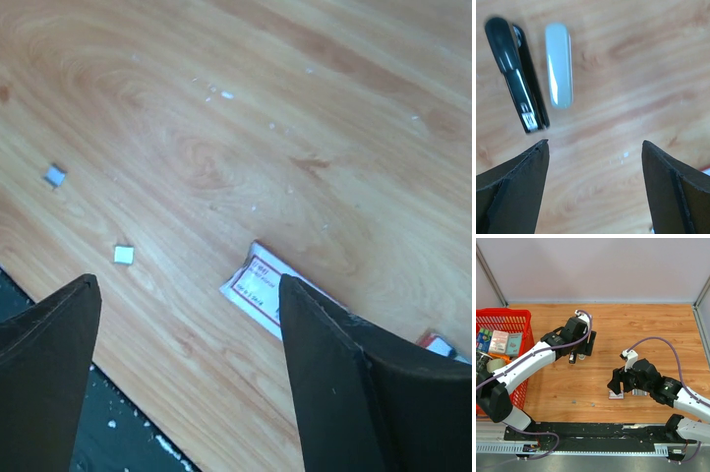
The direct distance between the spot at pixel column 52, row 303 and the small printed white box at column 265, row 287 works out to 168 mm.
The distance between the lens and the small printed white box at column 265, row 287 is 261 mm.
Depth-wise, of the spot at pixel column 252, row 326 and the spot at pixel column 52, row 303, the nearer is the spot at pixel column 52, row 303.
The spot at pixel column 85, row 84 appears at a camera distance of 313 mm.
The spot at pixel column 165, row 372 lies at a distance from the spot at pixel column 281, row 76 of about 211 mm.
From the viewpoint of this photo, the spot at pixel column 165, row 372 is 288 mm away.
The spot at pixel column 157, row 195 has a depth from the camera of 295 mm.
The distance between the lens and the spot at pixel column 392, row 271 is 255 mm.
